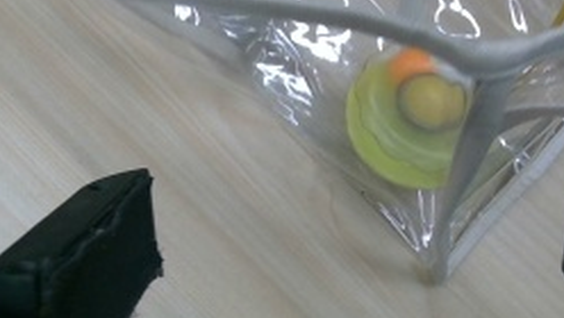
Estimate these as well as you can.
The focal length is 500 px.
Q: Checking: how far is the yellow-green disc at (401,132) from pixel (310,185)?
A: 6.9 centimetres
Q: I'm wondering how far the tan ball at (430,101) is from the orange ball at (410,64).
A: 2.8 centimetres
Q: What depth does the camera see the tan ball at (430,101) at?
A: 32.2 centimetres
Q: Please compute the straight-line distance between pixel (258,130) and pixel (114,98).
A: 9.3 centimetres
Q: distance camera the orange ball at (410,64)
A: 32.7 centimetres
